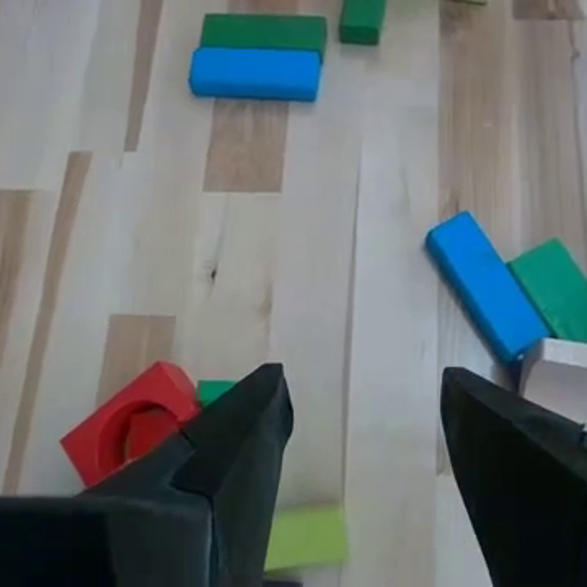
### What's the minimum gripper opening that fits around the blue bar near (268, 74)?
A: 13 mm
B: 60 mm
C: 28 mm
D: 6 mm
C: 28 mm

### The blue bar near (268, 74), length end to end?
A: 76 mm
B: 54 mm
A: 76 mm

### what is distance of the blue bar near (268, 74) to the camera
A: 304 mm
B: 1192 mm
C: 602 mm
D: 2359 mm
A: 304 mm

